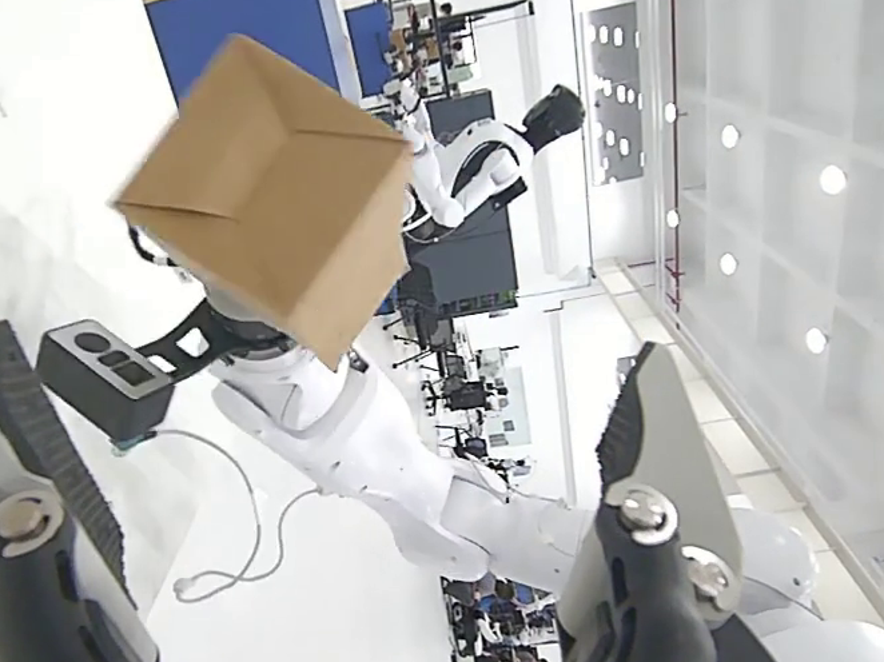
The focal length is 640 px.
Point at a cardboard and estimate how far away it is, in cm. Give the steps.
Location: (275, 187)
Edges: (220, 289), (351, 104)
Apparent size = √((351 - 220)² + (289 - 104)²) = 227 px
Real size ≈ 8.2 cm
Distance from the camera = focal length × real size / apparent size = 640 × 8.2 / 227 = 23.1 cm
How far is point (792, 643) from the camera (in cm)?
42.8
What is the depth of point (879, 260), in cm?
461.0
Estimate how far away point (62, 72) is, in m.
0.49
